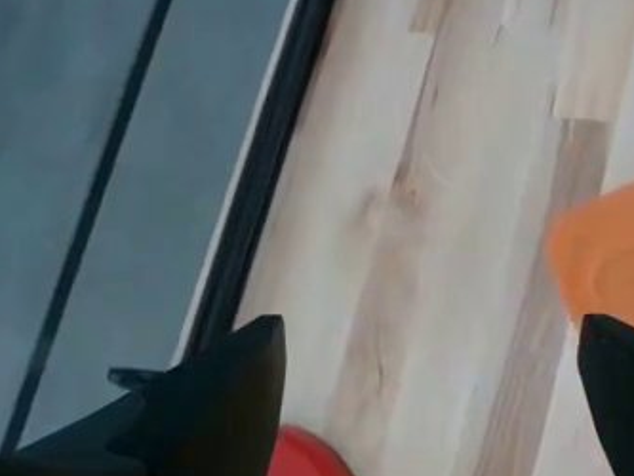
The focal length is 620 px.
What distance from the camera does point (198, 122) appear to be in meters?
1.821

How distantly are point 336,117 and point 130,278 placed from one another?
1.476 metres

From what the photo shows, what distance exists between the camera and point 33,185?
7.201 feet

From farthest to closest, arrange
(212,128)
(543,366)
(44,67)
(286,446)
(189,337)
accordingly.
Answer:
(44,67), (212,128), (189,337), (286,446), (543,366)

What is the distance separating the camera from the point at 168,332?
1.676 m

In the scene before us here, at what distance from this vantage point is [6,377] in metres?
2.001

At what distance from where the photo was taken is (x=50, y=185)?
7.023ft

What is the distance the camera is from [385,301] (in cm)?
38.9

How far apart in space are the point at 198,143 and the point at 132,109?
352mm

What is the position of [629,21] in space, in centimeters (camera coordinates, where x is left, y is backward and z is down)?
(-18.6, -34.9, -12.9)

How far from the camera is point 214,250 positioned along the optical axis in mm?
465

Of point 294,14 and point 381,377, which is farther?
point 294,14

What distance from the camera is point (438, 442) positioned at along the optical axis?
1.140 ft

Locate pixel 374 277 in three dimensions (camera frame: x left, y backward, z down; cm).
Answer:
(-3.8, -39.8, 2.5)

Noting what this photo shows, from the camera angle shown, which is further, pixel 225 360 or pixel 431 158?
pixel 431 158

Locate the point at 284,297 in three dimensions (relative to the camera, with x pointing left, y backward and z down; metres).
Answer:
(0.021, -0.432, 0.041)

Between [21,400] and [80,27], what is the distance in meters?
1.295

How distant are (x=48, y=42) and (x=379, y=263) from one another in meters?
2.358

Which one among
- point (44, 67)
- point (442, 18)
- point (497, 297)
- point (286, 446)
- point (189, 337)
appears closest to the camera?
point (497, 297)

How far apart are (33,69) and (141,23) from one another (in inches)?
21.88

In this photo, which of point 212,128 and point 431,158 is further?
point 212,128

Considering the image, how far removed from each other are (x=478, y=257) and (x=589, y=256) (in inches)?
2.52

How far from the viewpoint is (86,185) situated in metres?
2.032
